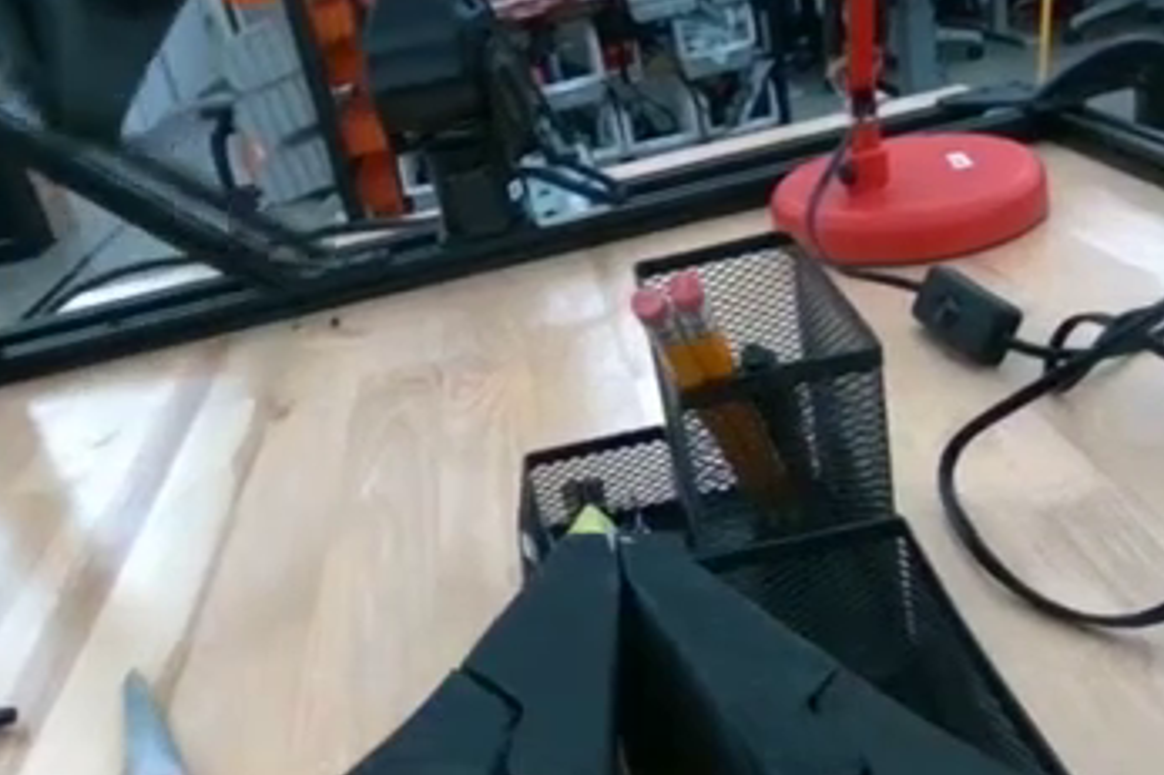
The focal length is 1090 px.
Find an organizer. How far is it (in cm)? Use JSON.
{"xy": [806, 397], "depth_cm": 30.0}
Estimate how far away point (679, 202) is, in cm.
68.6
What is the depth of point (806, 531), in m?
0.320
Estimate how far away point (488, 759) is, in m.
0.062
